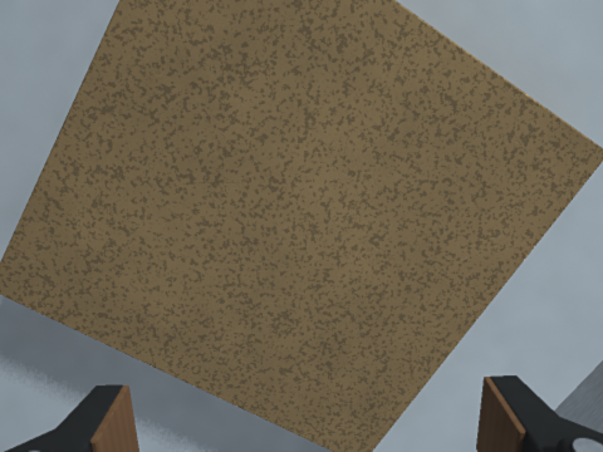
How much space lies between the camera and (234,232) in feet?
0.628

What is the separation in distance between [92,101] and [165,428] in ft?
0.595

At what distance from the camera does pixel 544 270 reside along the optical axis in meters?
0.233

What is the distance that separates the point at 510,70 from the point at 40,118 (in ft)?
0.699

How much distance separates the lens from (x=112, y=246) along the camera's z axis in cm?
19.1

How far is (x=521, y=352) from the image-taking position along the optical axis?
247 millimetres

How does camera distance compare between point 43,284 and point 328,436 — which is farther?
point 328,436

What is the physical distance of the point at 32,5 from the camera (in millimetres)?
187

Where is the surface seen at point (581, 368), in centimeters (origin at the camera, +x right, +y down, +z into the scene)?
(15.7, 8.0, 25.2)

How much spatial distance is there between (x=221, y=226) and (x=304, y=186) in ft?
0.129

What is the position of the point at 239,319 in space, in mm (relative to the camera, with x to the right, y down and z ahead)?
(-28, 43, 204)

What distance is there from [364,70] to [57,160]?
0.418ft

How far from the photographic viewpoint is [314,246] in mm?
195

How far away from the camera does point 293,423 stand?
0.727ft

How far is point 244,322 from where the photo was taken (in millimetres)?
204
